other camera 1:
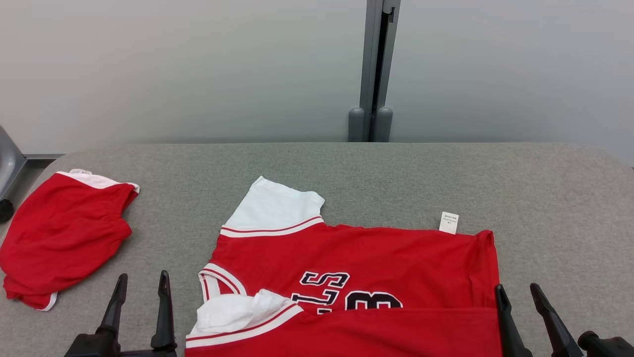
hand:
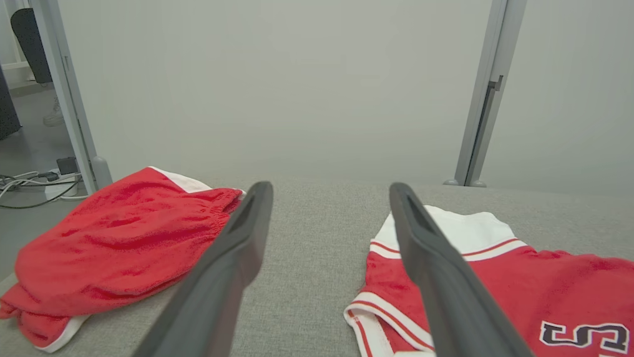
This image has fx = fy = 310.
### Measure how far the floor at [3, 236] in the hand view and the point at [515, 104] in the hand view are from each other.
150.0 centimeters

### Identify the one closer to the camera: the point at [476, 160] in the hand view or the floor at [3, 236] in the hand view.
the point at [476, 160] in the hand view

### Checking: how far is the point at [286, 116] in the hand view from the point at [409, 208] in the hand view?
67.9 centimeters

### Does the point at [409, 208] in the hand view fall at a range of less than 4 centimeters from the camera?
no

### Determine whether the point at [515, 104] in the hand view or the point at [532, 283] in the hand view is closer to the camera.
the point at [532, 283] in the hand view

